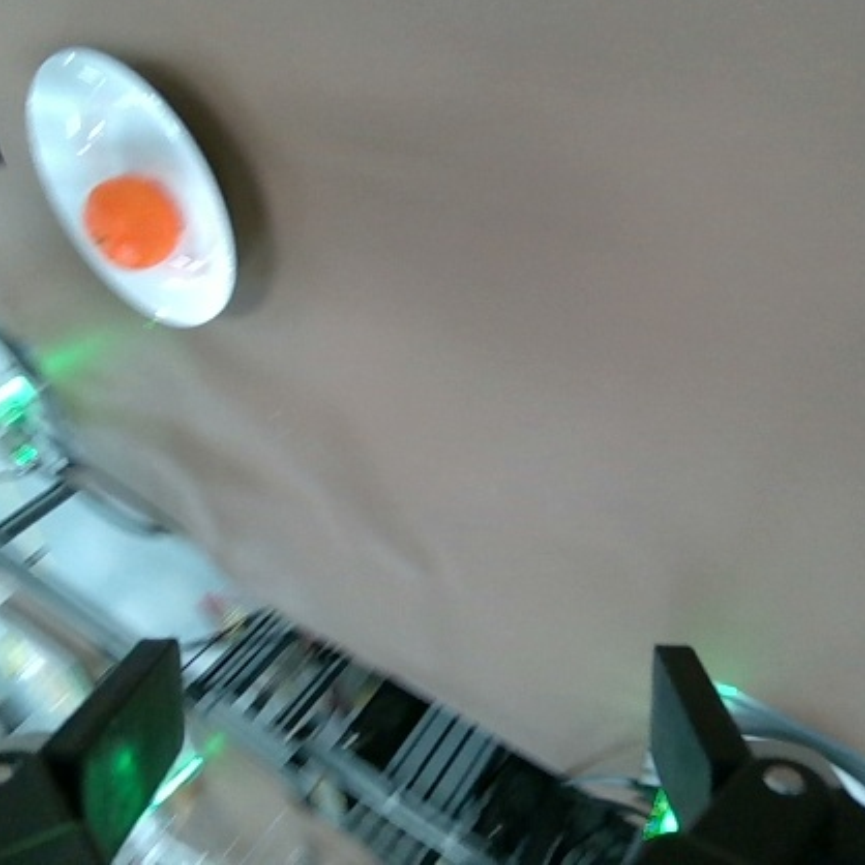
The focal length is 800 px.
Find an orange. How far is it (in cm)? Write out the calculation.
Location: (133, 218)
Edges: (98, 185), (168, 255)
Apparent size = sqrt((168 - 98)^2 + (255 - 185)^2) = 99 px
Physical size ≈ 7.4 cm
Depth = focal length * physical size / apparent size = 800 * 7.4 / 99 = 59.8 cm
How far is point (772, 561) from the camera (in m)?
0.510
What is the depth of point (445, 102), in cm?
46.0
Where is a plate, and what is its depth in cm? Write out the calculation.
Location: (102, 125)
Edges: (57, 52), (203, 321)
Apparent size = sqrt((203 - 57)^2 + (321 - 52)^2) = 306 px
Physical size ≈ 22.6 cm
Depth = focal length * physical size / apparent size = 800 * 22.6 / 306 = 59.1 cm
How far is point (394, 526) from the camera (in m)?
0.745
